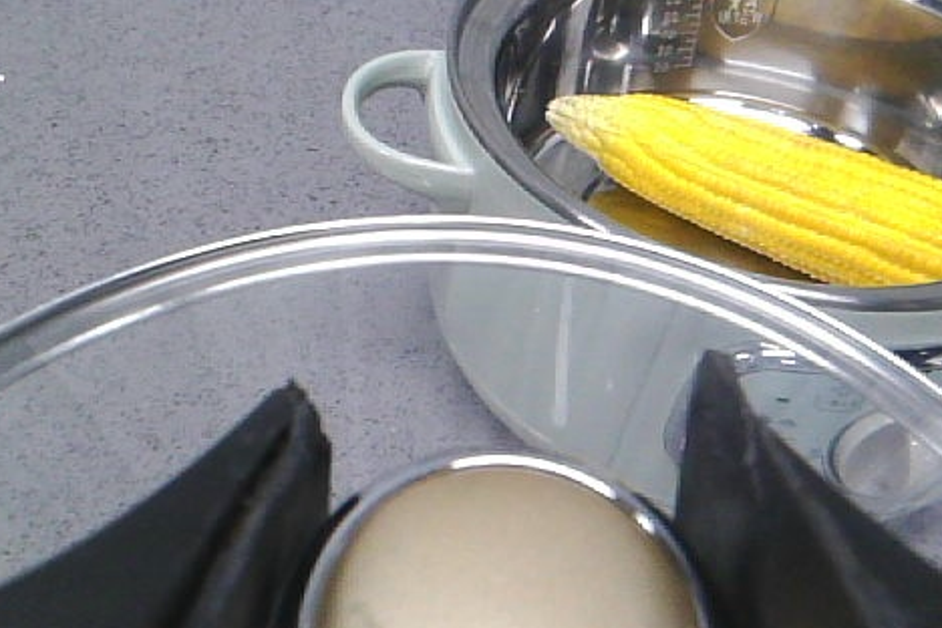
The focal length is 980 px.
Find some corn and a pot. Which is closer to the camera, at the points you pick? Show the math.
Corn: pixel (848, 216), depth ≈ 35.7 cm
Pot: pixel (834, 27), depth ≈ 43.2 cm
Depths: 35.7 < 43.2
Answer: corn
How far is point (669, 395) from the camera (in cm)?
24.3
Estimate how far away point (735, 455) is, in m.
0.110
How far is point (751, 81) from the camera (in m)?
0.457
